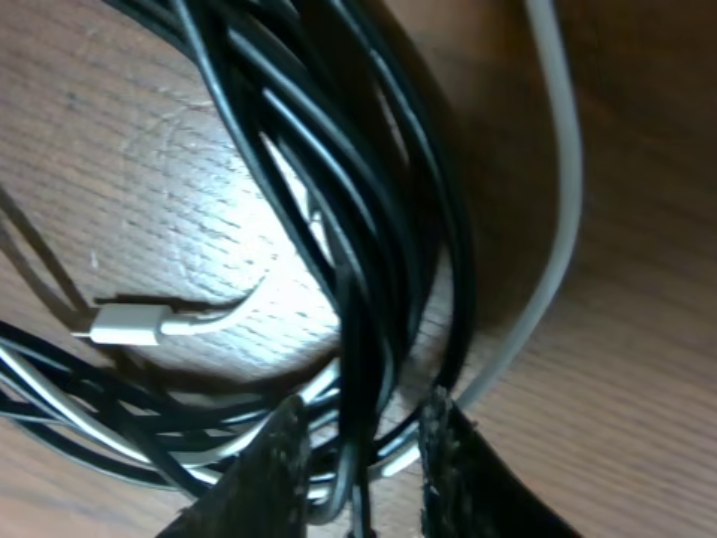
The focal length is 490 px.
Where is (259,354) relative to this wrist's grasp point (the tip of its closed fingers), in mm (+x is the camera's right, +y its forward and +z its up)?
(-24, 26, 13)

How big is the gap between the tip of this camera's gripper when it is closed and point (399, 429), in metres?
0.022

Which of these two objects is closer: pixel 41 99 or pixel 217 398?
pixel 41 99

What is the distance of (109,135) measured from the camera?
10.0cm

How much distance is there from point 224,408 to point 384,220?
0.076m

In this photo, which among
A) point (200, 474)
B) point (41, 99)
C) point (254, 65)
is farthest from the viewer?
point (200, 474)

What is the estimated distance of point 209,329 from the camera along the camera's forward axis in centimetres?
11.7

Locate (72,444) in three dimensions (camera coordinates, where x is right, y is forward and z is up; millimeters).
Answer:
(-82, 138, -51)

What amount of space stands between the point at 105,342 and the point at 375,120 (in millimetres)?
96

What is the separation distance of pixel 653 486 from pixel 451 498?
0.083 metres

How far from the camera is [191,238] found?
10.8cm

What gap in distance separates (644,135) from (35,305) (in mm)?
146

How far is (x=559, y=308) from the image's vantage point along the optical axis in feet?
0.327

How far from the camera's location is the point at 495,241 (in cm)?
9.5

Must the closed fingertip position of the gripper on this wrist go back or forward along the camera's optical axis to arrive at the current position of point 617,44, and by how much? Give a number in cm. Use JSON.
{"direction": "back", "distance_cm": 1.9}

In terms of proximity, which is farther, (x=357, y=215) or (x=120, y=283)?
(x=120, y=283)

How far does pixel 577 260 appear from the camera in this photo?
0.308 ft

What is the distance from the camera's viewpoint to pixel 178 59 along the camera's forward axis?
3.52 inches

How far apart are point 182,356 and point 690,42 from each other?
12.4 centimetres

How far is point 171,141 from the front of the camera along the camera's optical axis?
0.321 feet

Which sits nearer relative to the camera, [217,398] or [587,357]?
[587,357]

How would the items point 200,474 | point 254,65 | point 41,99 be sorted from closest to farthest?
point 254,65 → point 41,99 → point 200,474

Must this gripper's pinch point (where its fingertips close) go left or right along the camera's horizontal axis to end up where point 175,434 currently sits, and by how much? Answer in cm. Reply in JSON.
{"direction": "left", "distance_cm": 4.8}

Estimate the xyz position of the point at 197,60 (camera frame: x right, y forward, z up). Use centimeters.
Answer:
(-2.3, 6.9, 3.0)

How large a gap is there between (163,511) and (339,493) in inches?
3.71

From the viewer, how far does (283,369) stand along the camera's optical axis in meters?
0.122

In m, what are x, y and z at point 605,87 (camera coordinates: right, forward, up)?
(0.040, 0.079, 0.030)
